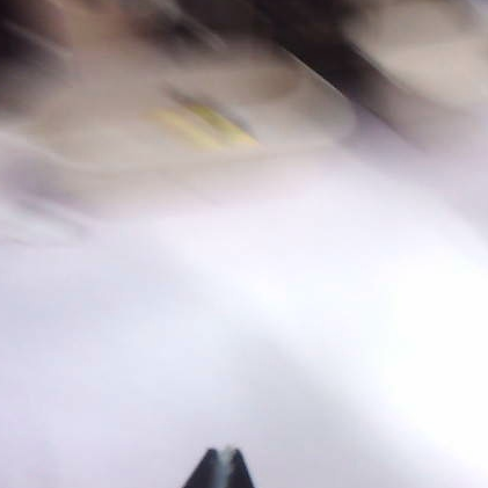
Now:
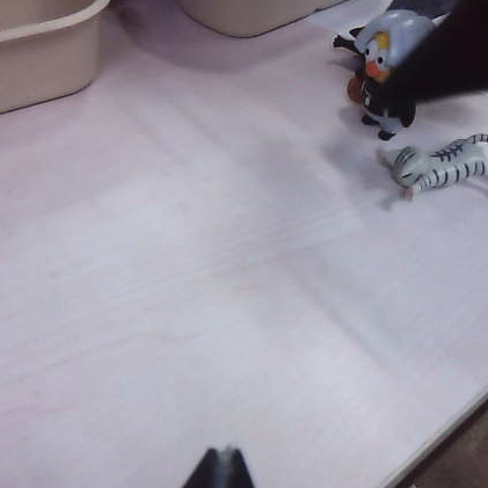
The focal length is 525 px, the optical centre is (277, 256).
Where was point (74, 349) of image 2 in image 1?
[284, 416]
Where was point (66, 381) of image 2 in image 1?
[278, 445]
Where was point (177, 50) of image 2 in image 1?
[371, 151]
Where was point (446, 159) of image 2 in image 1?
out of view
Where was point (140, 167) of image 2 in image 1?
[339, 256]
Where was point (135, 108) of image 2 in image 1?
[334, 200]
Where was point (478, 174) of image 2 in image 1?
out of view
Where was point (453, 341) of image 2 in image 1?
out of view
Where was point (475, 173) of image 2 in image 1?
out of view
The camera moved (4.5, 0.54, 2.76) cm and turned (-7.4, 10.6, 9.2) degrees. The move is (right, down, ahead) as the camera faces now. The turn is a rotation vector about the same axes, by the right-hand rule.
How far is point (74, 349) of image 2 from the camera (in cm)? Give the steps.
Same point in image 1: (284, 416)
Lens distortion: small
With the camera's turn undone = (284, 416) rotated by (7.4, -10.6, -9.2) degrees = (207, 350)
Shift in x = 207 − 74 = 133 px
Pixels from centre = 207 − 277 = -70 px
Depth = (focal length × move right − pixels from centre × move ahead) ÷ shift = (525 × 4.5 − (-70) × 2.76) ÷ 133 = (2362.5 − (-193.2)) ÷ 133 = 2555.7 ÷ 133 = 19.2 cm
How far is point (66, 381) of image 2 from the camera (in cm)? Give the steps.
Same point in image 1: (278, 445)
Lens distortion: small
With the camera's turn undone = (278, 445) rotated by (7.4, -10.6, -9.2) degrees = (206, 378)
Shift in x = 206 − 66 = 140 px
Pixels from centre = 206 − 277 = -71 px
Depth = (focal length × move right − pixels from centre × move ahead) ÷ shift = (525 × 4.5 − (-71) × 2.76) ÷ 140 = (2362.5 − (-195.96)) ÷ 140 = 2558.46 ÷ 140 = 18.3 cm
